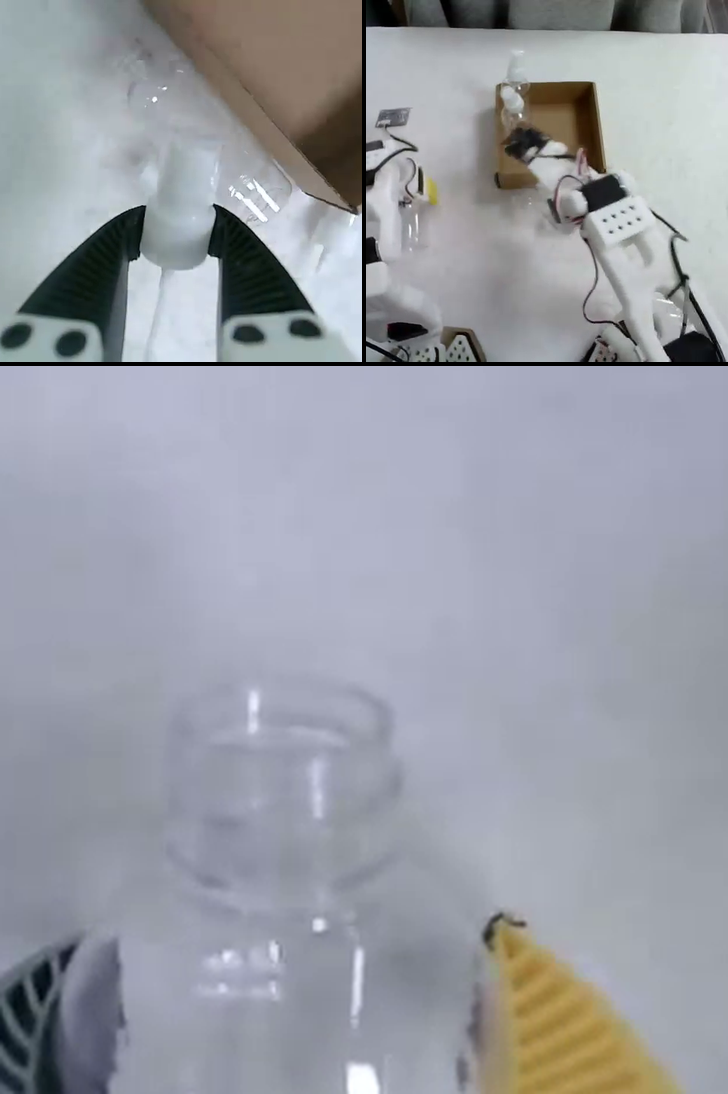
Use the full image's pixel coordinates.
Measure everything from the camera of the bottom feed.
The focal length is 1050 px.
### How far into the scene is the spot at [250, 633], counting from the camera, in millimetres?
126 millimetres

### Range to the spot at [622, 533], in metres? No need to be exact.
0.13 metres

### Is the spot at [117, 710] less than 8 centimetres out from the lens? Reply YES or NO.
NO

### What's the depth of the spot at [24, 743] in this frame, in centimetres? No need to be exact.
13 centimetres

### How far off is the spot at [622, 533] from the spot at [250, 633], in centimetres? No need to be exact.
4 centimetres

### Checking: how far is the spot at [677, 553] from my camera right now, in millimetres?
129 millimetres

